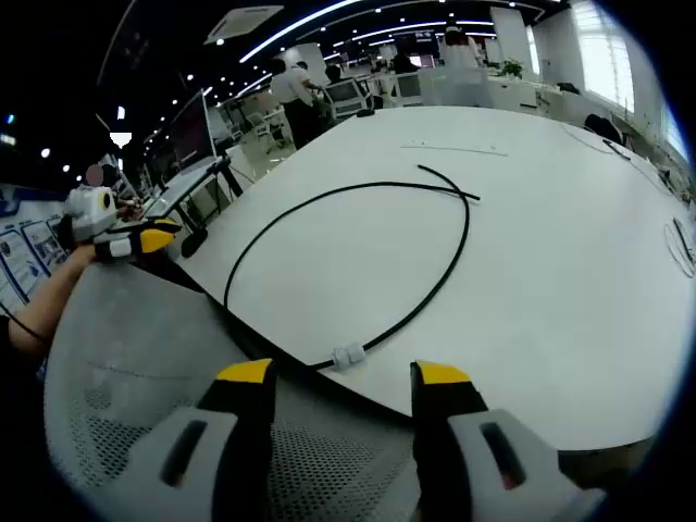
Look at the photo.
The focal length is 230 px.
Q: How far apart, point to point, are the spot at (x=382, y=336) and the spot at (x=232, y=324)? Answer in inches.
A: approximately 10 inches
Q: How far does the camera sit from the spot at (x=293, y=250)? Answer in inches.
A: approximately 16 inches
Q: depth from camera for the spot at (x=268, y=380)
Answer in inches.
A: approximately 4 inches
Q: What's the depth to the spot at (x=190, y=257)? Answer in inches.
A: approximately 22 inches
